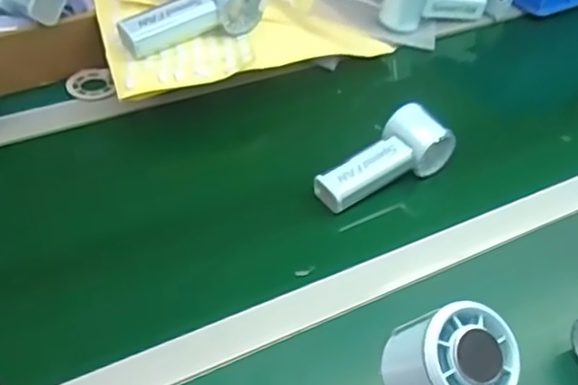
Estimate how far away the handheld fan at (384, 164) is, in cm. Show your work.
Edges: (330, 211), (438, 122)
Physical size ≈ 14.1 cm
Size in the image = √((438 − 330)² + (211 − 122)²) = 140 px
Focal length ≈ 620 px
Depth = focal length × physical size ÷ size in the image = 620 × 14.1 ÷ 140 = 62.4 cm
